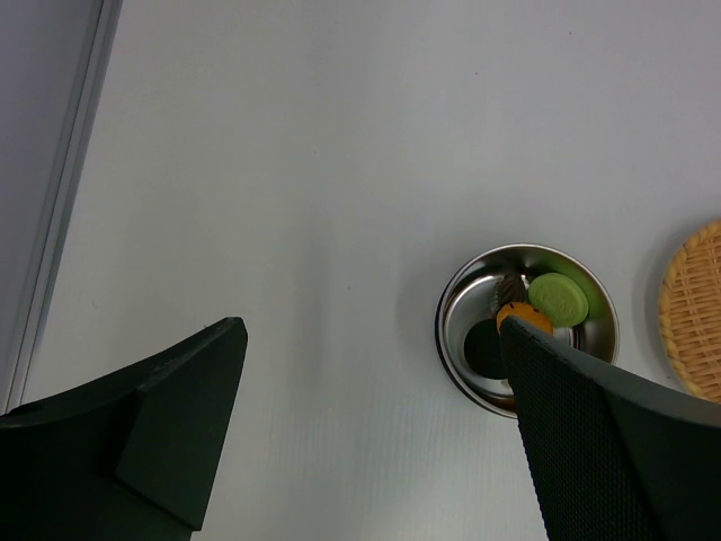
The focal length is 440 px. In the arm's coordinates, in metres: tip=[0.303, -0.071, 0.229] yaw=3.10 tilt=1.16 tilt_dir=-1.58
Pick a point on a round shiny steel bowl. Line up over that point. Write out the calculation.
Round shiny steel bowl: at (466, 303)
Spot straight below the gripper: (387, 369)
Error right in the image ~ 0.064 m
Error up in the image ~ 0.052 m
Image right, in the arm's axes = (cos(yaw), sin(yaw)) = (cos(3.10), sin(3.10)) = (-0.999, 0.042)
Image up, in the arm's axes = (-sin(yaw), cos(yaw)) = (-0.042, -0.999)
Move = error right * image right + error up * image up = 0.064 * (-0.999, 0.042) + 0.052 * (-0.042, -0.999) = (-0.066, -0.049) m
Goal = tip + move = (0.303, -0.071) + (-0.066, -0.049) = (0.237, -0.120) m
Length of the move = sqrt((-0.066)**2 + (-0.049)**2) = 0.082 m
Lined up already (within 0.02 m)? 0.082 >= 0.02, so no
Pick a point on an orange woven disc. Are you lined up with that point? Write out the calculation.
Orange woven disc: at (690, 304)
Spot straight below the gripper: (387, 369)
Error right in the image ~ 0.230 m
Error up in the image ~ 0.047 m
Image right, in the arm's axes = (cos(yaw), sin(yaw)) = (cos(3.10), sin(3.10)) = (-0.999, 0.042)
Image up, in the arm's axes = (-sin(yaw), cos(yaw)) = (-0.042, -0.999)
Move = error right * image right + error up * image up = 0.230 * (-0.999, 0.042) + 0.047 * (-0.042, -0.999) = (-0.232, -0.037) m
Goal = tip + move = (0.303, -0.071) + (-0.232, -0.037) = (0.071, -0.108) m
Length of the move = sqrt((-0.232)**2 + (-0.037)**2) = 0.235 m
Lined up (within 0.02 m)? 0.235 >= 0.02, so no
